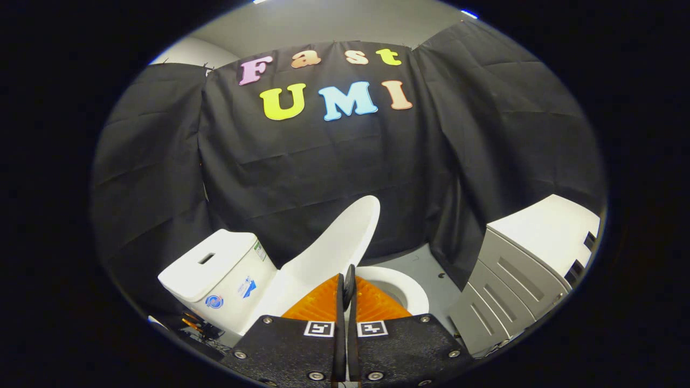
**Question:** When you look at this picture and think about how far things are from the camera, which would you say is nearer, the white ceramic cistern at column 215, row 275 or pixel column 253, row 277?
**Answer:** The white ceramic cistern at column 215, row 275

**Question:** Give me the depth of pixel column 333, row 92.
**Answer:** ~100.2 cm

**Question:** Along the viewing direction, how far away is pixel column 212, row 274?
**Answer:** ~27.6 cm

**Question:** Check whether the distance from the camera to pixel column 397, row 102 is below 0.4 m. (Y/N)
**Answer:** N

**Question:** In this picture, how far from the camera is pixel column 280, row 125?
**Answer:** ~99.3 cm

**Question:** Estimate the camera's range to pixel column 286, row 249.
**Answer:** ~112.4 cm

